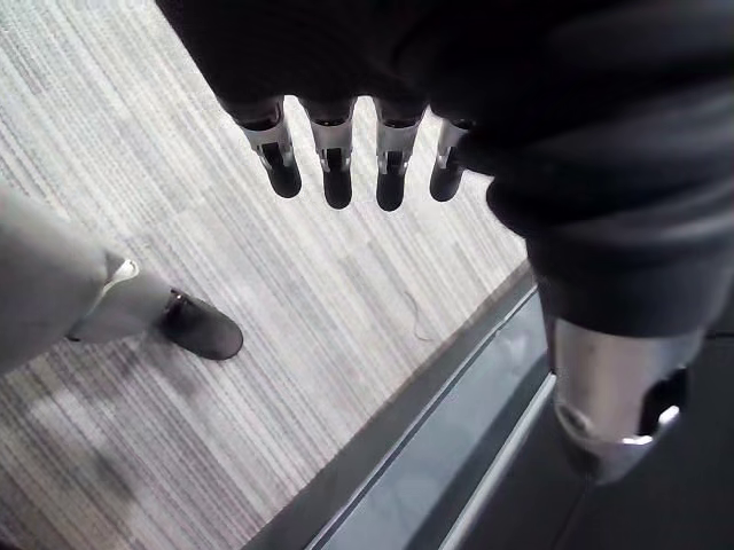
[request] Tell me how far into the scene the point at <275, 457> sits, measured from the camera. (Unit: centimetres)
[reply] 53.1 centimetres
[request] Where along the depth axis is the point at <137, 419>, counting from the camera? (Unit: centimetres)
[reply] 46.6 centimetres
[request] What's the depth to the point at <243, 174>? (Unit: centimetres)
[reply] 59.0 centimetres
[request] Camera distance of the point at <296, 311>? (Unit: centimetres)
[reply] 59.4 centimetres
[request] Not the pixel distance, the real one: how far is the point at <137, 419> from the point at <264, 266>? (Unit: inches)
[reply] 10.8 inches
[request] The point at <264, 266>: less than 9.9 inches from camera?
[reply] no
